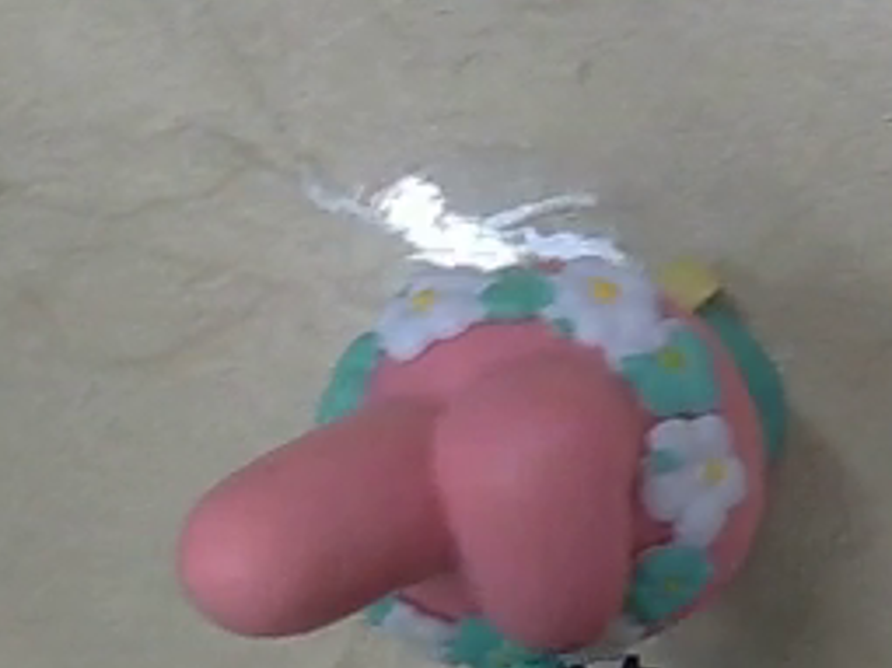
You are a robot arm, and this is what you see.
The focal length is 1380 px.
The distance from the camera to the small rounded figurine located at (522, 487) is 11.0 cm.
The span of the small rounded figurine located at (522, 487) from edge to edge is 4.4 cm.
